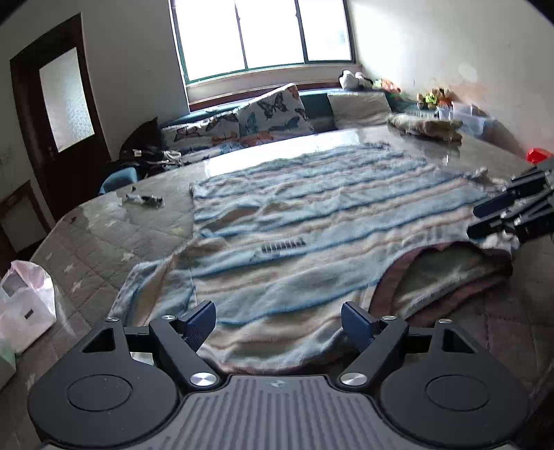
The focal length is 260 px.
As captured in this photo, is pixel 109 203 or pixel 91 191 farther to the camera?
pixel 91 191

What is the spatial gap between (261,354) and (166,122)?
213.5 cm

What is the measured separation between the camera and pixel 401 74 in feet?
6.57

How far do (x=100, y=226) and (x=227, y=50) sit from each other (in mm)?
2760

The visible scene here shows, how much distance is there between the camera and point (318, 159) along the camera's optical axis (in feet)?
1.55

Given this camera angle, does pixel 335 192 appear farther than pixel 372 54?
No

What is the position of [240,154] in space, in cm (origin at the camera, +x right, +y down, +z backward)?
(-9.0, -20.7, -58.3)

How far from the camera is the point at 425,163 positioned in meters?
0.39

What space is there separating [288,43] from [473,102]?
82.13 inches

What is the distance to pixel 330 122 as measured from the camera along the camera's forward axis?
80.59 inches

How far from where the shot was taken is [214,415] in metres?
0.05

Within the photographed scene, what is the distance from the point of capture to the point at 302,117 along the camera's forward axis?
1.88 m

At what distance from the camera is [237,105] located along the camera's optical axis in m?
1.86

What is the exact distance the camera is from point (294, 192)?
1.212ft

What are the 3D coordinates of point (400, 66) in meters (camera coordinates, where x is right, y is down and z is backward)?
(1.254, -1.802, -1.955)

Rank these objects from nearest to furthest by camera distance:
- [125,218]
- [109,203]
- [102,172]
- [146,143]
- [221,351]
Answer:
1. [221,351]
2. [125,218]
3. [109,203]
4. [146,143]
5. [102,172]

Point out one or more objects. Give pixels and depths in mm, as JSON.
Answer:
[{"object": "striped T-shirt", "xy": [294, 221], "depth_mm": 302}, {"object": "short sleeve", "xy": [149, 290], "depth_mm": 221}, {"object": "worktop", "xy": [104, 235], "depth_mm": 363}]

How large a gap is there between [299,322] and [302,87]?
102.50 inches
